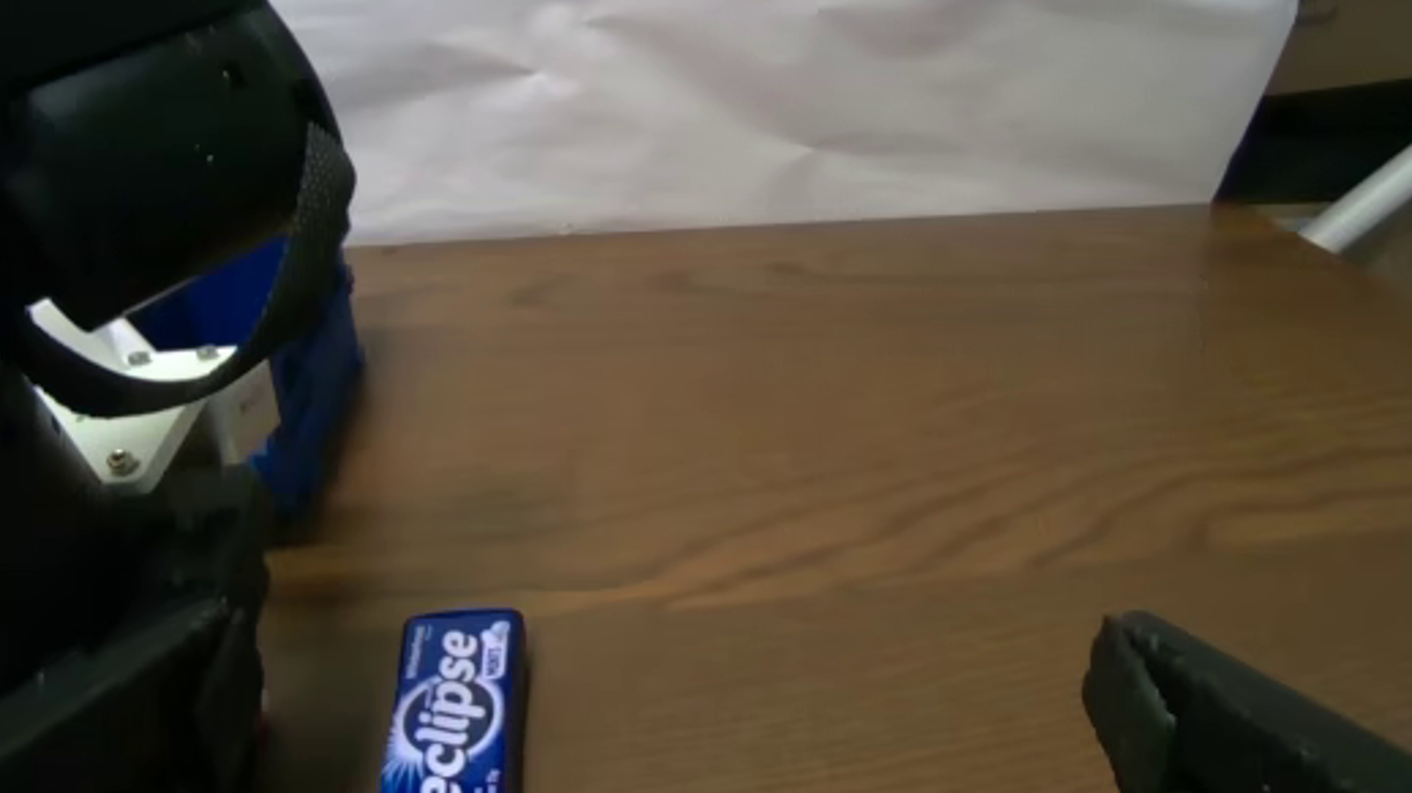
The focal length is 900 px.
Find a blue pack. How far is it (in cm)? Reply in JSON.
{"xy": [453, 750], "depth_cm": 25.2}
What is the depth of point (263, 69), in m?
0.15
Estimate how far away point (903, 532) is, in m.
0.36
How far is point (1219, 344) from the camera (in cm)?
50.0
